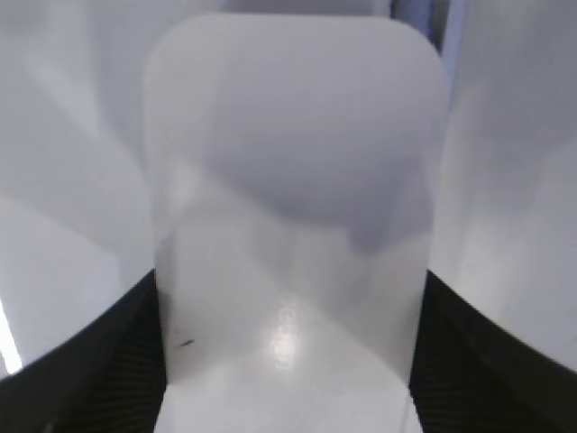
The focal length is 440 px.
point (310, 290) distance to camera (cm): 9.8
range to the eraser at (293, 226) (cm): 9.4
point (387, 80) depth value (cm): 8.6
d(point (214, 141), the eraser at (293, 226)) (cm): 2.4
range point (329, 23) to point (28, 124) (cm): 9.0
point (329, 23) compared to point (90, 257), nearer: point (329, 23)
